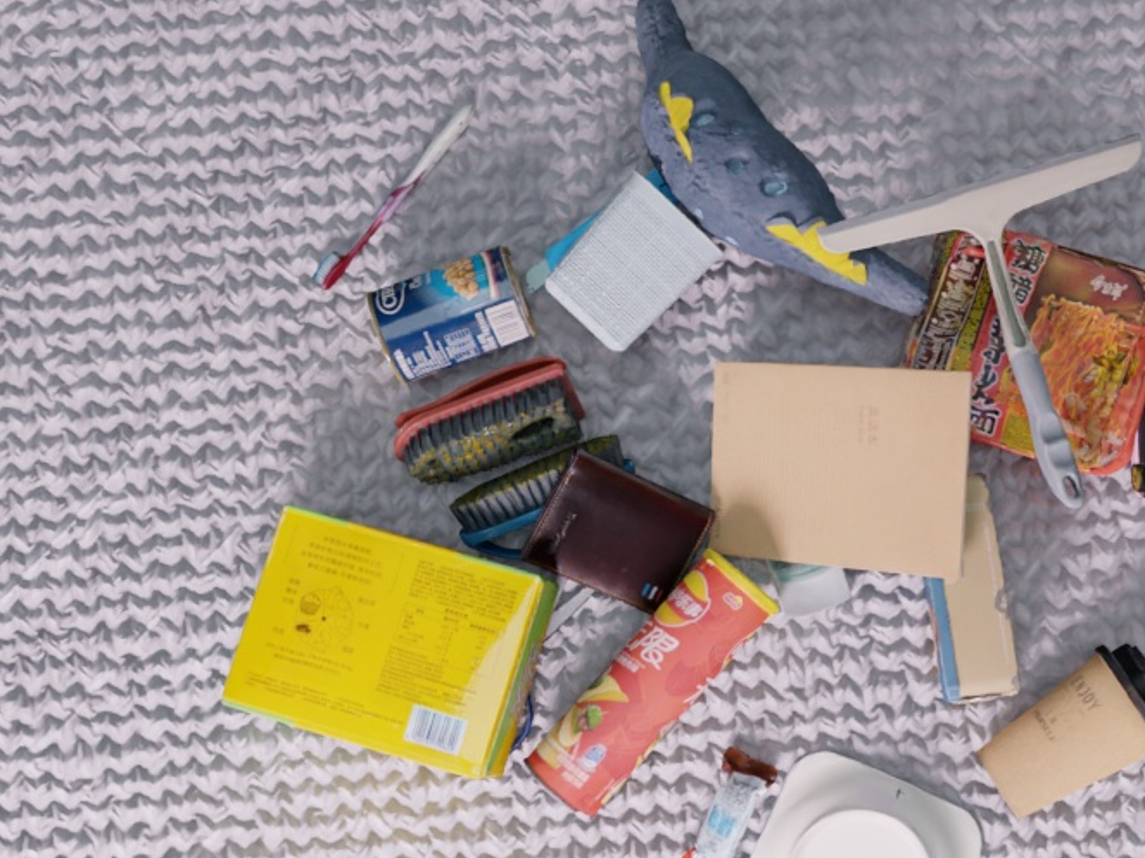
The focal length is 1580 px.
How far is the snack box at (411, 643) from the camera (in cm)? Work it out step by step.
Opposite edges: (252, 601), (532, 686)
Physical size across the line of sight ~ 21.9 cm
Size in the image = sqrt((532 - 252)**2 + (686 - 601)**2) = 293 px
Depth = focal length * physical size / size in the image = 1580 * 21.9 / 293 = 118.1 cm
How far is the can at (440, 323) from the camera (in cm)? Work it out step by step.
Opposite edges: (379, 342), (523, 288)
Physical size across the line of sight ~ 11.7 cm
Size in the image = sqrt((523 - 379)**2 + (342 - 288)**2) = 154 px
Depth = focal length * physical size / size in the image = 1580 * 11.7 / 154 = 120.0 cm
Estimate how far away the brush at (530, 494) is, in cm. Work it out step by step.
Opposite edges: (463, 542), (621, 449)
Physical size across the line of sight ~ 14.1 cm
Size in the image = sqrt((621 - 463)**2 + (542 - 449)**2) = 183 px
Depth = focal length * physical size / size in the image = 1580 * 14.1 / 183 = 121.7 cm
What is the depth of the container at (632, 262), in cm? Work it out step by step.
Opposite edges: (682, 210), (577, 321)
Physical size across the line of sight ~ 11.6 cm
Size in the image = sqrt((682 - 577)**2 + (321 - 210)**2) = 153 px
Depth = focal length * physical size / size in the image = 1580 * 11.6 / 153 = 119.8 cm
